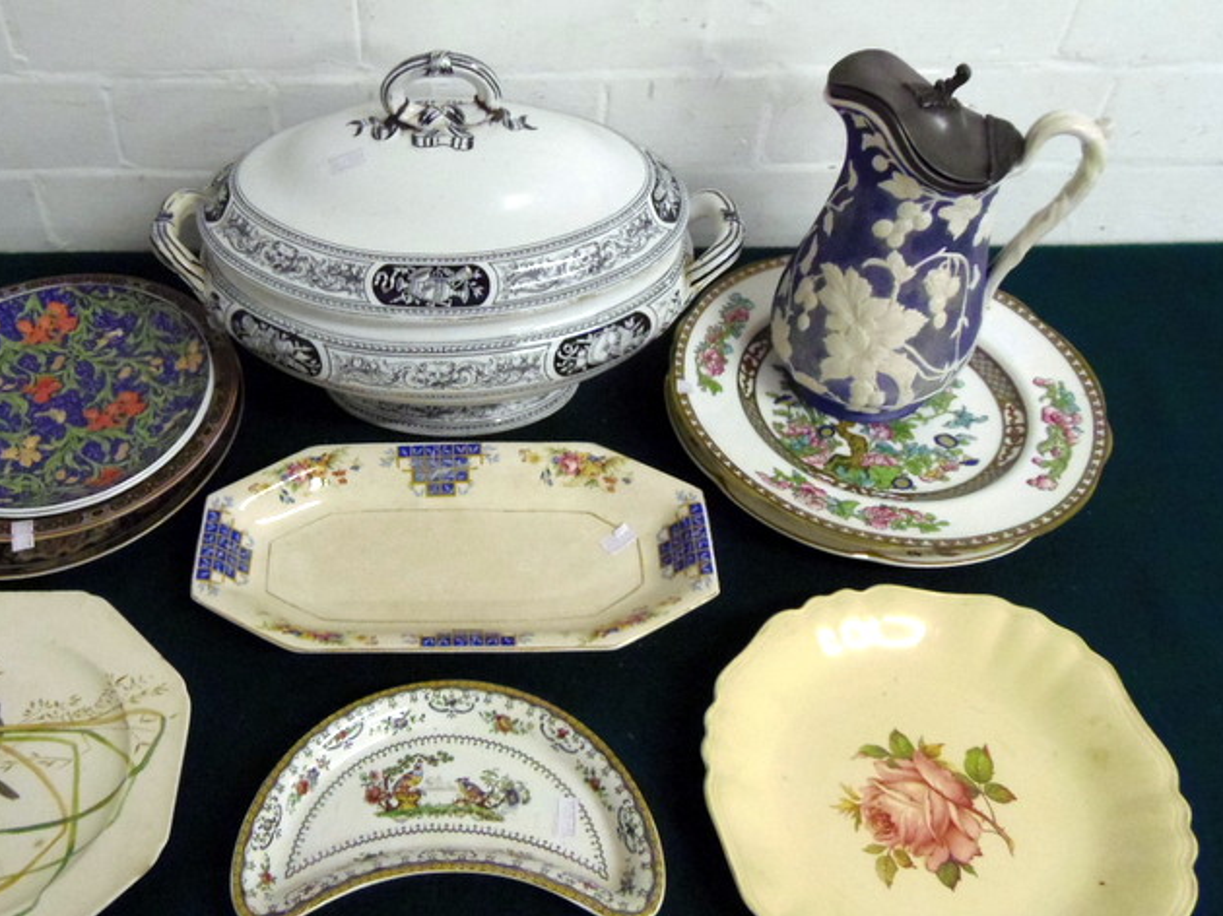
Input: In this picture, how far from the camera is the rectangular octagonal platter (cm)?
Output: Approximately 72.3 centimeters.
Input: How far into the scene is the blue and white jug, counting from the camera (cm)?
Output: Approximately 65.7 centimeters.
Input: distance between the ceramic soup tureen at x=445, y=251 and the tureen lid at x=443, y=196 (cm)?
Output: Approximately 3.2 centimeters.
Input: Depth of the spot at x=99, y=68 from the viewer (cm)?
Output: Approximately 80.4 centimeters.
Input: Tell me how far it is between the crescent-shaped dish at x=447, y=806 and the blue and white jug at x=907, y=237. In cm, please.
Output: Approximately 39.7 centimeters.
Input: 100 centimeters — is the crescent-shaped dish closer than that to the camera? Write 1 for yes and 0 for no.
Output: 1
